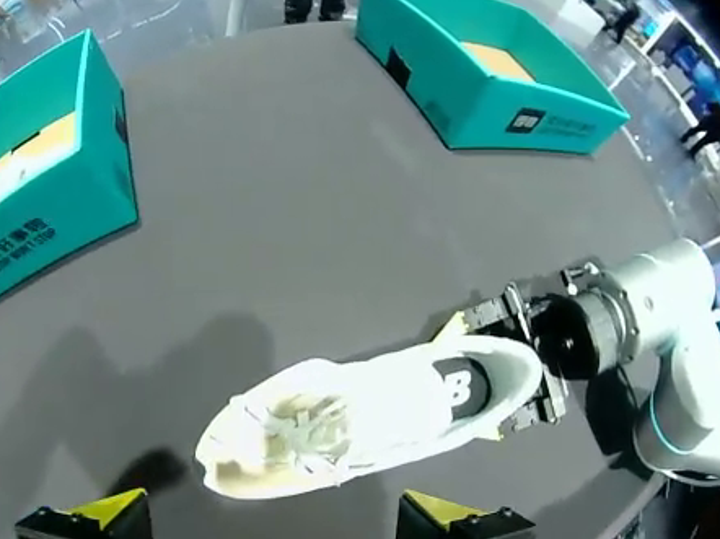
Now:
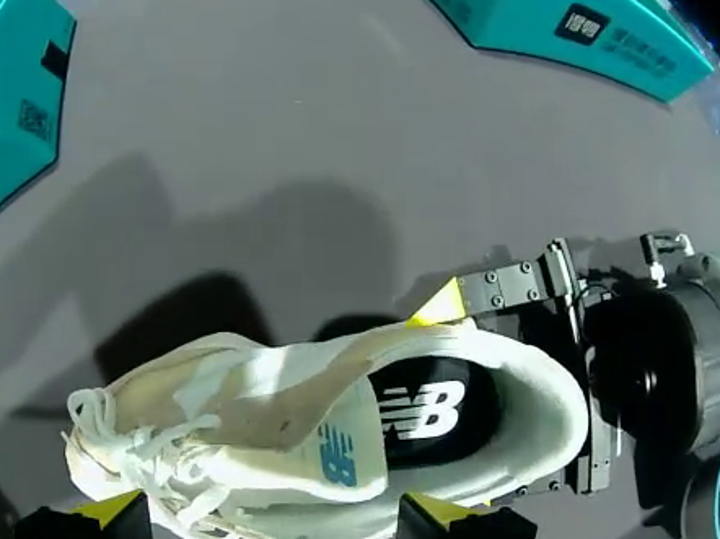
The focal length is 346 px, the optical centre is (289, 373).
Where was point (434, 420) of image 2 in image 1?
[457, 395]
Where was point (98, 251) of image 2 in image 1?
[197, 301]
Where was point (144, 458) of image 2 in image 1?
[307, 428]
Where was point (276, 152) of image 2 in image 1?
[332, 235]
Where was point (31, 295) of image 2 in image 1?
[122, 335]
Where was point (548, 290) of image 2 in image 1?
[508, 312]
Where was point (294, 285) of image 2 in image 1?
[356, 326]
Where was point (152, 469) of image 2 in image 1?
[314, 434]
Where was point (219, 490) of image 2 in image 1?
[365, 435]
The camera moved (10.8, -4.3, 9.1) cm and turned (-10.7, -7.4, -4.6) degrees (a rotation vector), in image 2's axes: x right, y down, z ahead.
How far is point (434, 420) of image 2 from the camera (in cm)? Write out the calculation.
Same point in image 1: (457, 395)
Lens distortion: too large to triangulate
Estimated depth ≈ 16.9 cm
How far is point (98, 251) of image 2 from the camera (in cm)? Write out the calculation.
Same point in image 1: (197, 301)
Lens distortion: too large to triangulate
Estimated depth ≈ 22.8 cm
